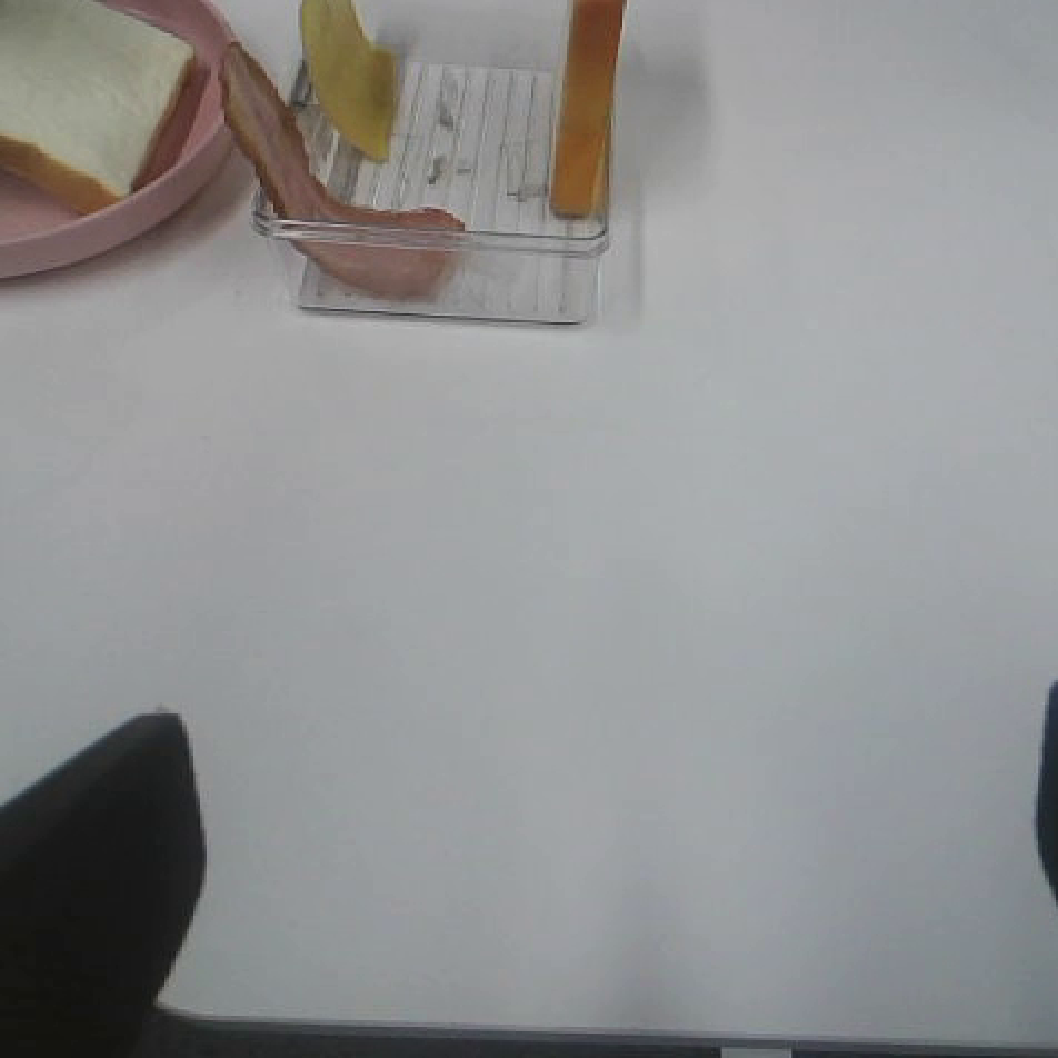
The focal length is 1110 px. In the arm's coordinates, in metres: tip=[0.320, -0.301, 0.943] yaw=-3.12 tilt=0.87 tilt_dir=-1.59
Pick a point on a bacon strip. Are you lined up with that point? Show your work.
Bacon strip: at (261, 123)
Where the gripper would land, going straight down: (545, 973)
Gap right in the picture: about -0.112 m
Gap up in the picture: about 0.283 m
Picture right, in the arm's axes = (cos(yaw), sin(yaw)) = (cos(-3.12), sin(-3.12)) = (-1.000, -0.022)
Picture up, in the arm's axes = (-sin(yaw), cos(yaw)) = (0.022, -1.000)
Move = gap right * picture right + gap up * picture up = -0.112 * (-1.000, -0.022) + 0.283 * (0.022, -1.000) = (0.118, -0.281) m
Goal = tip + move = (0.320, -0.301) + (0.118, -0.281) = (0.438, -0.582) m
Length of the move = sqrt(0.118^2 + (-0.281)^2) = 0.305 m
Lined up (within 0.02 m)? 0.305 >= 0.02, so no
